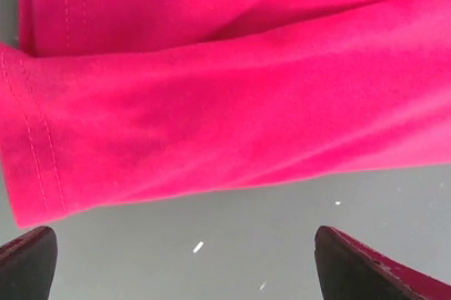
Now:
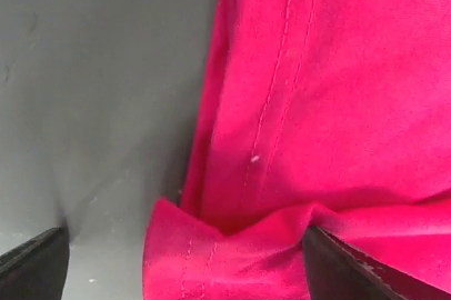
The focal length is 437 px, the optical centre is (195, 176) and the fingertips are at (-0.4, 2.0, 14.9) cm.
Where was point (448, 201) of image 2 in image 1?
[247, 38]
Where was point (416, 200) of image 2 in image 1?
[214, 29]
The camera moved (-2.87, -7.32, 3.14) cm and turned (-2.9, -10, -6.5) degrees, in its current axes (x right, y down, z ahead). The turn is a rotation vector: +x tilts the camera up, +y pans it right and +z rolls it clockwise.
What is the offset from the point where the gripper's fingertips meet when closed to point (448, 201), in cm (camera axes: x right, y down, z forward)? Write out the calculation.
Same point in image 1: (247, 38)
Lens distortion: small
Without the rotation = (247, 38) rotated by (2.9, 10, 6.5) degrees = (346, 19)
Parallax in y = 19 - 201 = -182 px
Pixels from centre = 19 - 176 = -157 px
Depth = (focal length × move down - pixels from centre × move ahead) / parallax = (437 × (-7.32) - (-157) × 3.14) / (-182) = (-3198.84 - (-492.98)) / (-182) = -2705.86 / (-182) = 14.9 cm
Right of the camera = (x - centre x) × depth / focal length = (448 - 195) × 14.9 / 437 = 8.6 cm
Down from the camera = (y - centre y) × depth / focal length = (201 - 176) × 14.9 / 437 = 0.9 cm
From the fingertips = (right, down, depth) - fingertips = (8.6, 0.9, 14.9) - (-0.4, 2.0, 14.9) = (9.0, -1.1, 0.0) cm
If I closed now, would that point be between the fingertips? no
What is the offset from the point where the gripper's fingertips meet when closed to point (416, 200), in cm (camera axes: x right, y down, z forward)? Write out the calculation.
Same point in image 1: (214, 29)
Lens distortion: small
Without the rotation = (214, 29) rotated by (2.9, 10, 6.5) degrees = (312, 7)
Parallax in y = 7 - 200 = -193 px
Pixels from centre = 7 - 176 = -169 px
Depth = (focal length × move down - pixels from centre × move ahead) / parallax = (437 × (-7.32) - (-169) × 3.14) / (-193) = (-3198.84 - (-530.66)) / (-193) = -2668.18 / (-193) = 13.8 cm
Right of the camera = (x - centre x) × depth / focal length = (416 - 195) × 13.8 / 437 = 7.0 cm
Down from the camera = (y - centre y) × depth / focal length = (200 - 176) × 13.8 / 437 = 0.8 cm
From the fingertips = (right, down, depth) - fingertips = (7.0, 0.8, 13.8) - (-0.4, 2.0, 14.9) = (7.4, -1.2, -1.1) cm
If I closed now, would that point be between the fingertips? no
